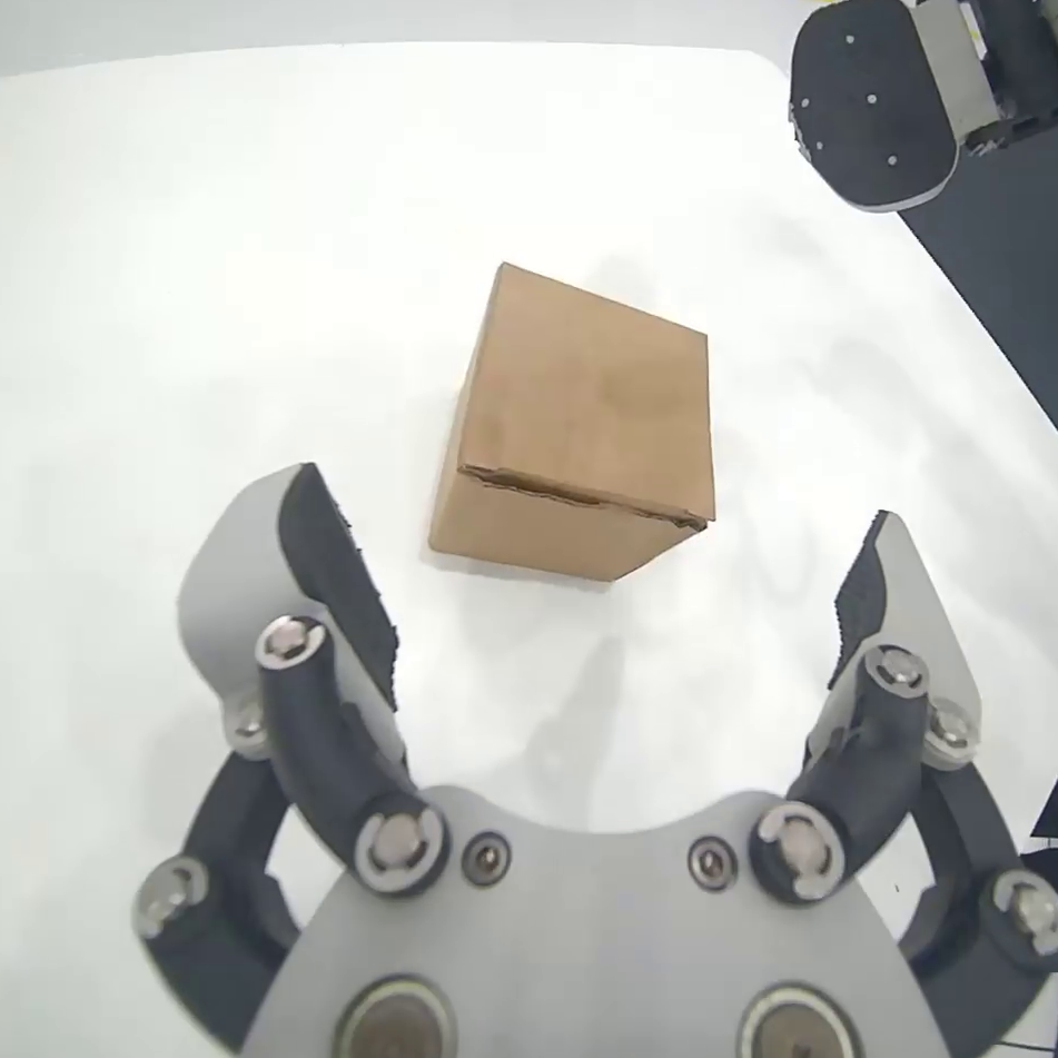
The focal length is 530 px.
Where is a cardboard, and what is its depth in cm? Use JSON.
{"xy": [580, 439], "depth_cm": 16.4}
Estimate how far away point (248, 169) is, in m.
0.250
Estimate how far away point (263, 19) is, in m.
1.119
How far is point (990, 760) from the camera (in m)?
0.287
